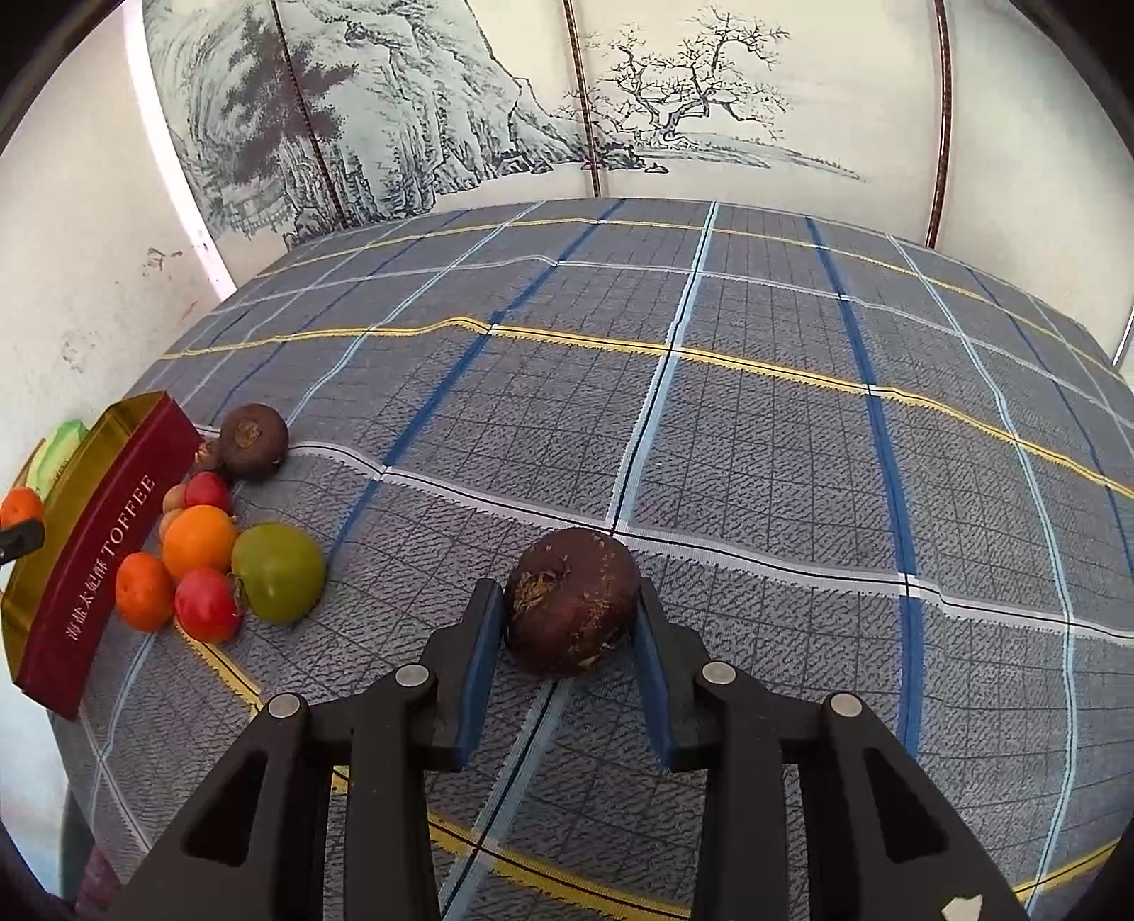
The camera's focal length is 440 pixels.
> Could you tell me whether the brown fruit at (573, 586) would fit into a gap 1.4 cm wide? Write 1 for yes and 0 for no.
0
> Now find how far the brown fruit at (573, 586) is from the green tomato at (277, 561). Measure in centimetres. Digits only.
10.1
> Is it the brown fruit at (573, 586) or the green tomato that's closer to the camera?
brown fruit
